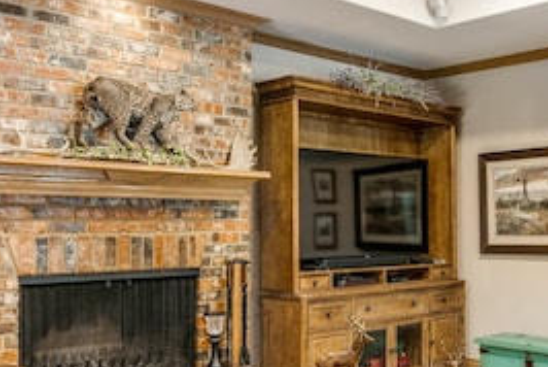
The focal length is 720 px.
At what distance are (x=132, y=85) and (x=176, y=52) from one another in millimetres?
429

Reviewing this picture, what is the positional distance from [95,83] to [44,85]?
0.25 m

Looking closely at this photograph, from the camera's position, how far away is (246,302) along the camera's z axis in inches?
185

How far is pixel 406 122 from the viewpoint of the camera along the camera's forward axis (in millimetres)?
5968

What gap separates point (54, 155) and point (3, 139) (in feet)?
0.82

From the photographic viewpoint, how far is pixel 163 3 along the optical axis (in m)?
4.48

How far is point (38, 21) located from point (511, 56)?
3405mm

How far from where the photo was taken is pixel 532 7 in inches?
168

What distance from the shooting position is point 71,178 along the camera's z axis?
4.03 m

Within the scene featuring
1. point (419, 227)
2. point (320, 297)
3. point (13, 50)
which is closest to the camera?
point (13, 50)

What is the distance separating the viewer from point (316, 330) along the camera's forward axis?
4.81 metres

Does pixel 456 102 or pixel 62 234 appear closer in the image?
pixel 62 234

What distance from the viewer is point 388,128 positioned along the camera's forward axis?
6002 millimetres

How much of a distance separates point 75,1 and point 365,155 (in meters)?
2.40

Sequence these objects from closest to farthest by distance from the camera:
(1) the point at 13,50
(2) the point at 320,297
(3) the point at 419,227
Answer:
(1) the point at 13,50
(2) the point at 320,297
(3) the point at 419,227

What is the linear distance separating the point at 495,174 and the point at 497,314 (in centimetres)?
116

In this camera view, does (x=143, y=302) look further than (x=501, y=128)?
No

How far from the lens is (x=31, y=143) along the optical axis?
4067 millimetres

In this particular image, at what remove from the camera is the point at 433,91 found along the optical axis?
6.08 m

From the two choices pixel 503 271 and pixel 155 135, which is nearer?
pixel 155 135

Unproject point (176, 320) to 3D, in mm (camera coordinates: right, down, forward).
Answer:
(-573, 839, 4531)

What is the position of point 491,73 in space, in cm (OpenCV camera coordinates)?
(179, -91, 577)

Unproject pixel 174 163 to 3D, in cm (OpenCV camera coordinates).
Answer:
(-55, -11, 434)
